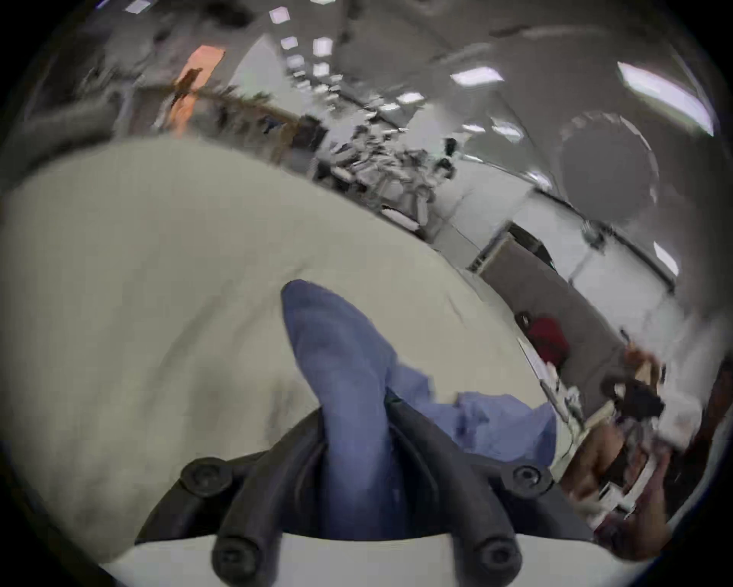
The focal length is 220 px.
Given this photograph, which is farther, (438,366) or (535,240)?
(535,240)

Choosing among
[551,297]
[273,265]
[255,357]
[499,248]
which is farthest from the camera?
[499,248]

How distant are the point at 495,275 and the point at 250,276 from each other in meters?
1.385

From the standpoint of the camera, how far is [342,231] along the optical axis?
0.574 metres

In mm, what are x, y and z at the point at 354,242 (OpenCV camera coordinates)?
(-32, -138, 561)

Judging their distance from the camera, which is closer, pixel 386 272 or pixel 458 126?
pixel 386 272

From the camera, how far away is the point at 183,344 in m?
0.143

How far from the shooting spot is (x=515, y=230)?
379.3 centimetres

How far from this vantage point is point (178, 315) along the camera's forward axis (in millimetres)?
157

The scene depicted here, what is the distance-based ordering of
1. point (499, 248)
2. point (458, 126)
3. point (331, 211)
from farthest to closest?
point (458, 126), point (499, 248), point (331, 211)

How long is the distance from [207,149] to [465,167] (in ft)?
13.028

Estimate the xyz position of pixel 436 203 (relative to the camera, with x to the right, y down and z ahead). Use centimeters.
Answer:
(130.7, -169.0, 370.1)

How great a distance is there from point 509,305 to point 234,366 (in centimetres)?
130.8

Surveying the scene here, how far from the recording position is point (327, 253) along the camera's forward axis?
1.391ft

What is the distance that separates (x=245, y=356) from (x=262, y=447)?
84mm

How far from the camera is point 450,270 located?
100.5 centimetres

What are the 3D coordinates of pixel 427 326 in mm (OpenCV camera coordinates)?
(118, 63, 413)

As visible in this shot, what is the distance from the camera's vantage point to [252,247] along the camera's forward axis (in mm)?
302

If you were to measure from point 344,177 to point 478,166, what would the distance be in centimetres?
230.4

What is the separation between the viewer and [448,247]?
3219 mm

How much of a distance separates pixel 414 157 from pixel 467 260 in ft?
5.220

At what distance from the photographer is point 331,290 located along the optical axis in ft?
1.083

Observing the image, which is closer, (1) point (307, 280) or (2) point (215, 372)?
(2) point (215, 372)
